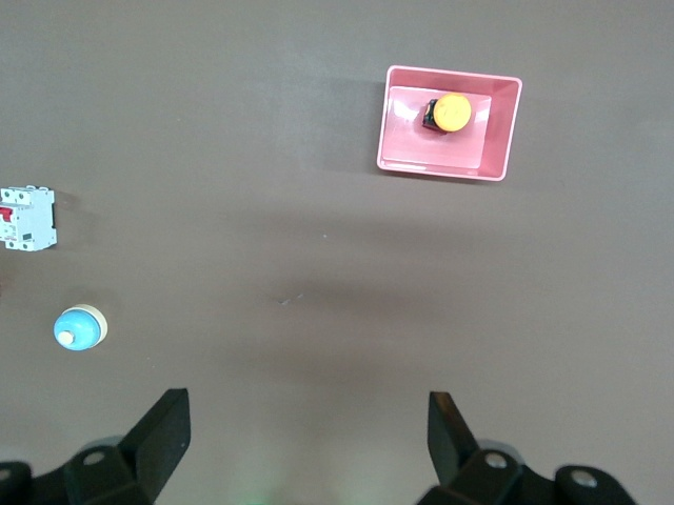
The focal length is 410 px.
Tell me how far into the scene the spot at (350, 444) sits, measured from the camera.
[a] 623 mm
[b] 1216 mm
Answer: a
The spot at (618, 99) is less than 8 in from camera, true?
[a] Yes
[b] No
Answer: b
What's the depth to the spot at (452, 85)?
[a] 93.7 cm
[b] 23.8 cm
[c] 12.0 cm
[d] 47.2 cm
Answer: d
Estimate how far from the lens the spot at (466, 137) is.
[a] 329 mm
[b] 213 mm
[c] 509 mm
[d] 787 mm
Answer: c
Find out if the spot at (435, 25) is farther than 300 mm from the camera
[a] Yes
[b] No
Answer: a
